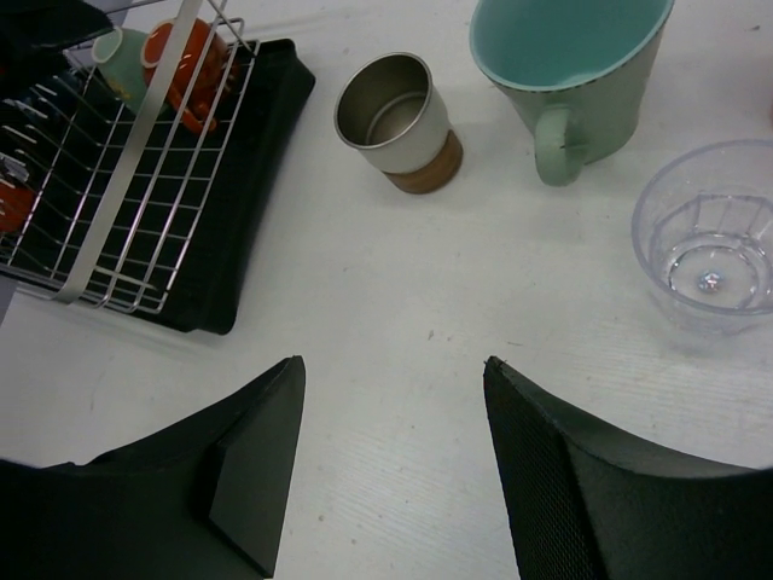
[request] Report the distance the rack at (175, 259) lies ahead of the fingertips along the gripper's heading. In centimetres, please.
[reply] 21.7 centimetres
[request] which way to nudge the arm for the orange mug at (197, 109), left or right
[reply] left
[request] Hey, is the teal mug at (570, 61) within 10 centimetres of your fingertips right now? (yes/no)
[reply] no
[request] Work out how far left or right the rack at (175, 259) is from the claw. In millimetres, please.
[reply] left 197 millimetres
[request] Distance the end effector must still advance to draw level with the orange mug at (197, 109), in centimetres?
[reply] 30.9 centimetres
